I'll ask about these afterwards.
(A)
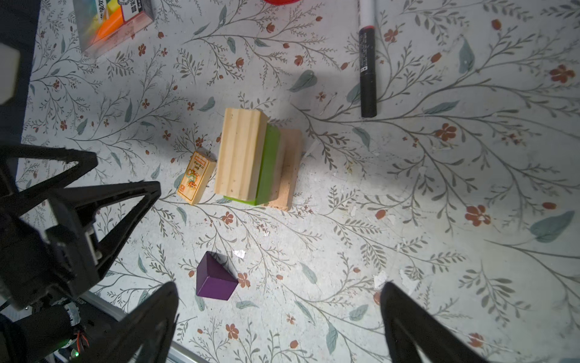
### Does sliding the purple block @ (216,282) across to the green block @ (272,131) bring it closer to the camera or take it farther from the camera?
closer

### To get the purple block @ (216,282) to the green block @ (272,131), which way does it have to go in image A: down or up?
up

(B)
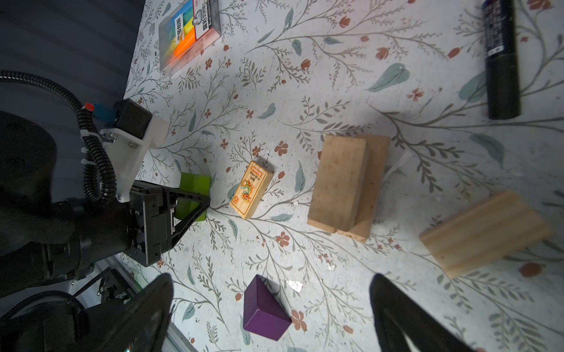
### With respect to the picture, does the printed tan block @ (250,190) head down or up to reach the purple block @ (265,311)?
down

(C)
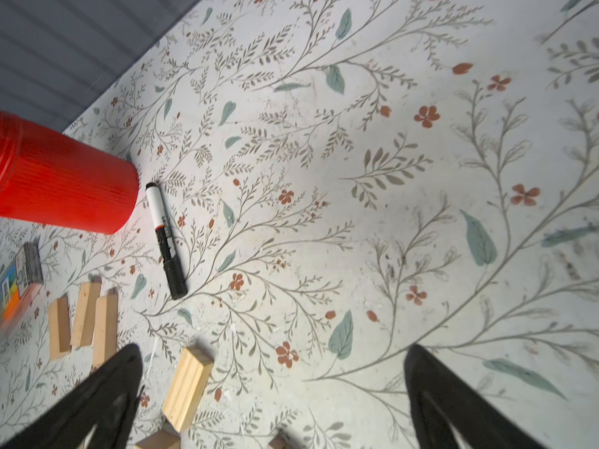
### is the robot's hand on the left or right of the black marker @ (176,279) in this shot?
right

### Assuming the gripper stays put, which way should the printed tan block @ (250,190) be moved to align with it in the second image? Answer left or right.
right

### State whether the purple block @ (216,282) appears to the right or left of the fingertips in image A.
left

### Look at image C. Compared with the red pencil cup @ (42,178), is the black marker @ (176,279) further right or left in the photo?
right

